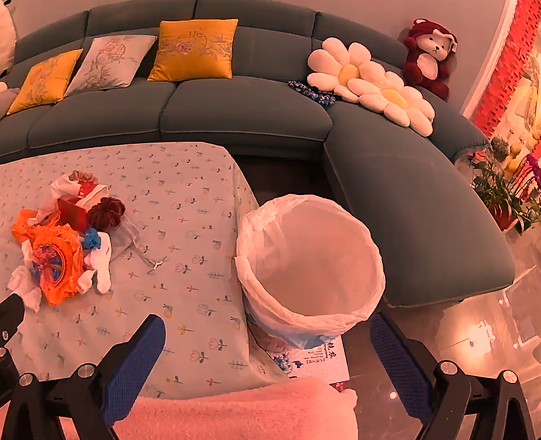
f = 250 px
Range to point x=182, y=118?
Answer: around 905 millimeters
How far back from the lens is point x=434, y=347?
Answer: around 851 millimeters
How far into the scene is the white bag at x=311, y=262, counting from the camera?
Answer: around 577 millimeters
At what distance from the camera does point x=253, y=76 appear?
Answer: around 1266 millimeters
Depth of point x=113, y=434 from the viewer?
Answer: around 39 millimeters
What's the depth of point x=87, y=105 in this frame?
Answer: around 848 millimeters
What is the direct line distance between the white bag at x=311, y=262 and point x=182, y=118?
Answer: around 743 millimeters
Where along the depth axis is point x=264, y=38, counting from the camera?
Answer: around 1221 millimeters
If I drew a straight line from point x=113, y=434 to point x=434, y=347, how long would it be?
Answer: around 1229 millimeters
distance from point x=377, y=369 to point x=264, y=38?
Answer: around 1728 millimeters
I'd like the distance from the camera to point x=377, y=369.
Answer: around 727 millimeters
